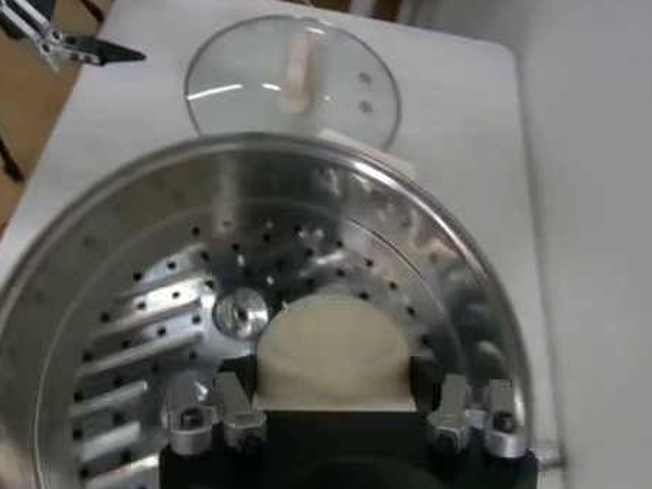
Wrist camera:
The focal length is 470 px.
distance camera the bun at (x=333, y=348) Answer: 222 mm
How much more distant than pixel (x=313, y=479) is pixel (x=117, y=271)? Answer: 203 mm
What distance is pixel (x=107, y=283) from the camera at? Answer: 328 mm
